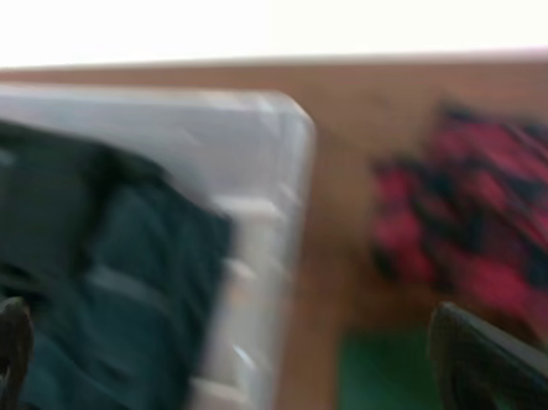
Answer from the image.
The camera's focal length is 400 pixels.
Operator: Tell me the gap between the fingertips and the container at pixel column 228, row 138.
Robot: 253 mm
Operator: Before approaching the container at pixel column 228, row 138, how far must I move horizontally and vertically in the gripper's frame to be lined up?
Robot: 2 mm left and 33 mm down
